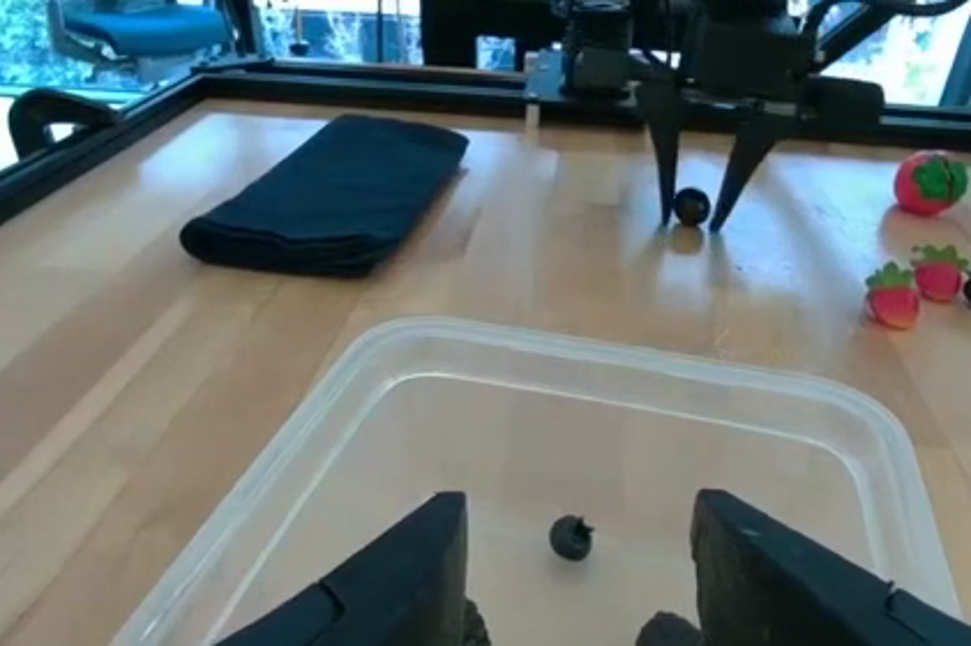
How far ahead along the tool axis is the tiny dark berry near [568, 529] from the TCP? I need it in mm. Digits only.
135
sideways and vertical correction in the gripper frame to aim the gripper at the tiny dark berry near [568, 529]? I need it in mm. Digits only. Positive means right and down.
8, 77
